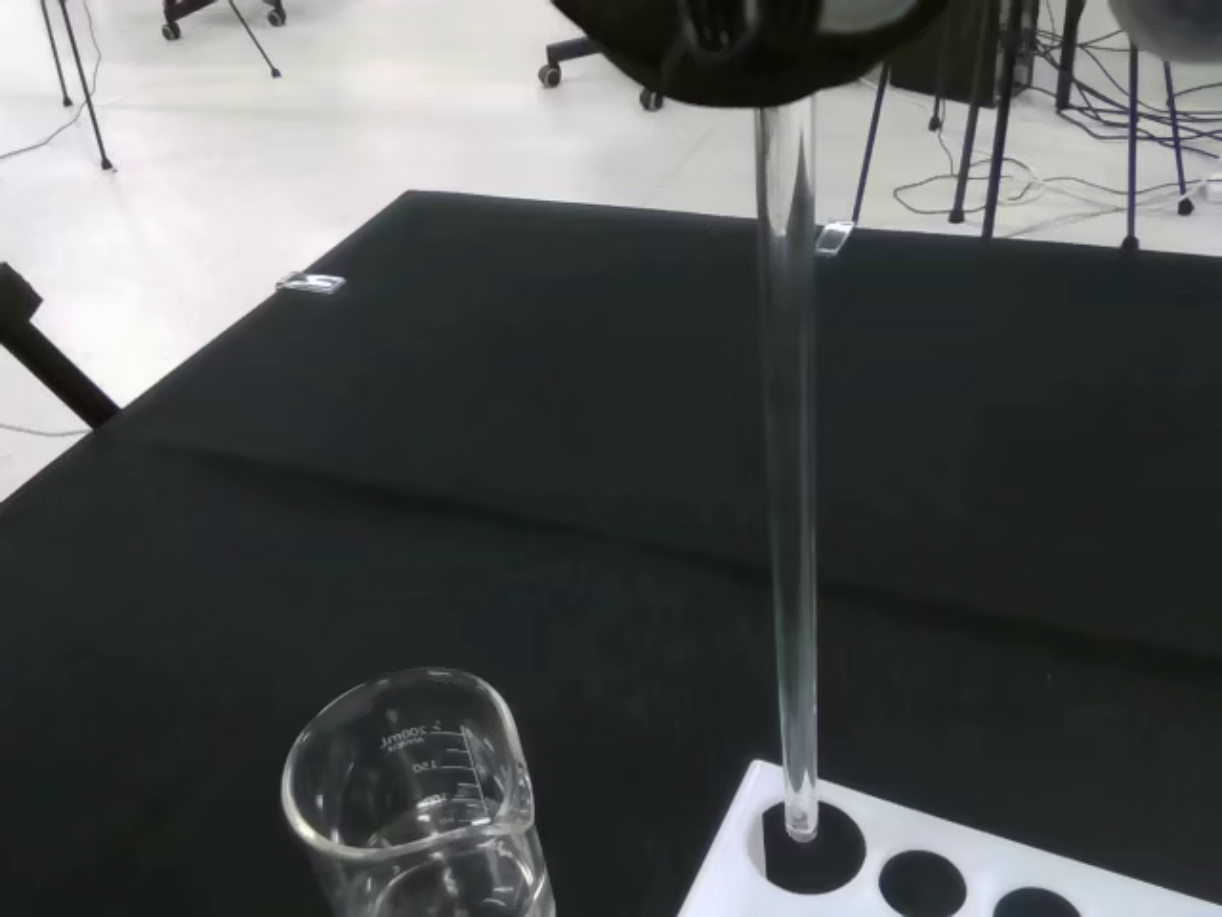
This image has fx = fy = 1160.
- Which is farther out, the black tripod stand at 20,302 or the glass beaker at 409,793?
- The black tripod stand
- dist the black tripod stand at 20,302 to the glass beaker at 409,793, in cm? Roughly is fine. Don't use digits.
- Forty-four centimetres
